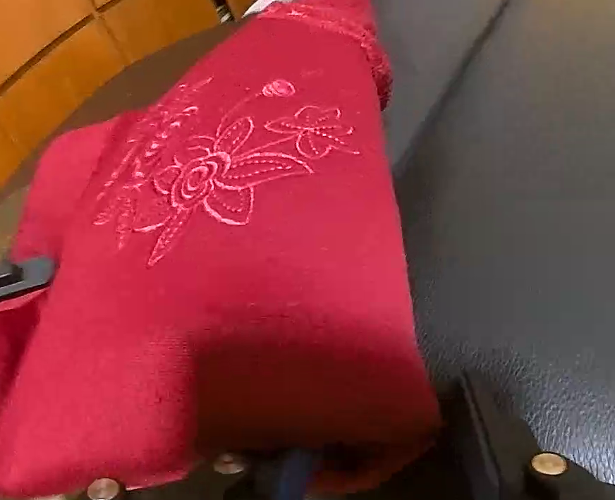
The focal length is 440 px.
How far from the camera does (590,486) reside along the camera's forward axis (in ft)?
0.191

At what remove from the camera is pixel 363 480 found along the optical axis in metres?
0.105

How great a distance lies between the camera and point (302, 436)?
9.8 centimetres

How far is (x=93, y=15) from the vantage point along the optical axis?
36.80 inches

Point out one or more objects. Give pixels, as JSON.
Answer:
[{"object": "folded red sweater", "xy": [222, 223]}]

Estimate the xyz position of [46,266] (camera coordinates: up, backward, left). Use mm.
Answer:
(-8, -237, 166)

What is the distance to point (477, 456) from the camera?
0.080m

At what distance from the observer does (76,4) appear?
88.7 cm

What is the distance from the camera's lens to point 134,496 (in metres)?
0.074

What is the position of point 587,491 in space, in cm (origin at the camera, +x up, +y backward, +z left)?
(-4.4, -5.7, -4.8)

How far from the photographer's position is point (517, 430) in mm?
82
